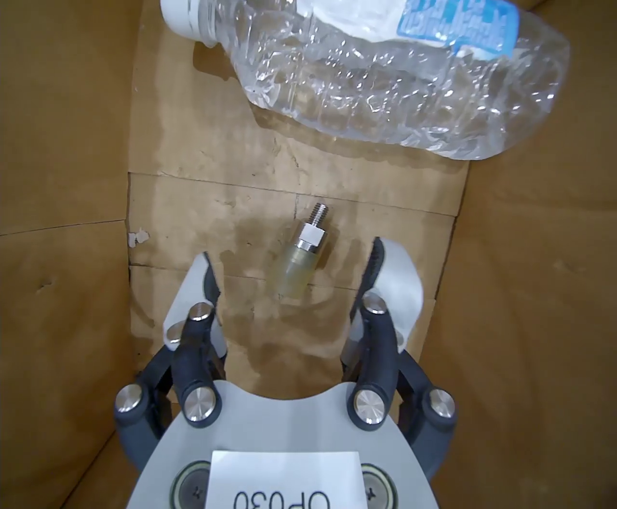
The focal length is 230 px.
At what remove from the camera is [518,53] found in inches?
3.27

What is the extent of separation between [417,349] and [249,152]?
0.18 meters

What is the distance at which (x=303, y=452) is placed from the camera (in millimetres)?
51

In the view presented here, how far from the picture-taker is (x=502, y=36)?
81 mm

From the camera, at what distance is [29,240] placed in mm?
90

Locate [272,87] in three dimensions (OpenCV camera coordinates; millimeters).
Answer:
(-10, -84, 115)

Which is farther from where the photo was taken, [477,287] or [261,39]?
[477,287]

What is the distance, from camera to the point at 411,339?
6.71 inches

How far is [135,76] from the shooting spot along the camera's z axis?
13.3 cm

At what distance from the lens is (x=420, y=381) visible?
2.82 inches

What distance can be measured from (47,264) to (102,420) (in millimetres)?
112

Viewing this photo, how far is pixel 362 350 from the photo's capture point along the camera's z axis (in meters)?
0.07

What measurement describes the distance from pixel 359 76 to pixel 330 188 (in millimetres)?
61

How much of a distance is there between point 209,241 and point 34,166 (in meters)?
0.09

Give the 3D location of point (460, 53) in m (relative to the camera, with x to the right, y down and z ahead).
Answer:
(0.072, -0.086, 0.089)

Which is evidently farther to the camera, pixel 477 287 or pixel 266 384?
pixel 266 384

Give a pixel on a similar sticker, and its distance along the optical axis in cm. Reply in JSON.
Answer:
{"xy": [284, 478], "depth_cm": 4.7}

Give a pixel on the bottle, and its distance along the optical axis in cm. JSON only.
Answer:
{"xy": [366, 97], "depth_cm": 11.2}

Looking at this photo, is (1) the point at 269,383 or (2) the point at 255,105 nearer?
(2) the point at 255,105
